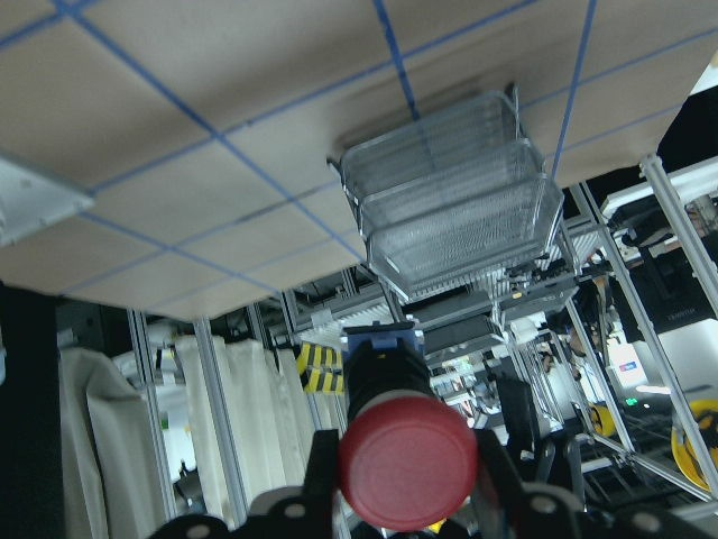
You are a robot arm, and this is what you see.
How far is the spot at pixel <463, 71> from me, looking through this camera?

approx. 66.5cm

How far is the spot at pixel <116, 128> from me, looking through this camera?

approx. 57.7cm

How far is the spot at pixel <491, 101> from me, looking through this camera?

approx. 70.8cm

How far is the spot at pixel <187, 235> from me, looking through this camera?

approx. 87.7cm

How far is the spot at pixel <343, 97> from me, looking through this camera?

approx. 64.4cm

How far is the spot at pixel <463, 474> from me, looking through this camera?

approx. 13.6cm

